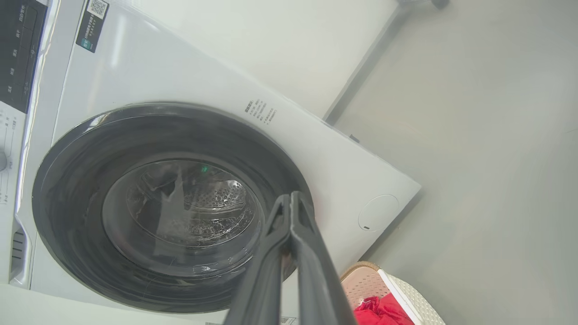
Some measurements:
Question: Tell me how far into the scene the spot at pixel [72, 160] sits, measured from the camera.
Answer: 0.300 m

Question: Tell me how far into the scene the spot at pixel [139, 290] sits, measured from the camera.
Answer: 0.433 m

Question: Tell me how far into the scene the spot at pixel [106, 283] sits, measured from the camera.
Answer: 0.390 m

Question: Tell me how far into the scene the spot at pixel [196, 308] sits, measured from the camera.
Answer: 0.475 m

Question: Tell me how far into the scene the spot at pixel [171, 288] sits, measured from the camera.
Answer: 0.472 m

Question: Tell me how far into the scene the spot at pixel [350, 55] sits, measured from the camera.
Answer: 0.901 m

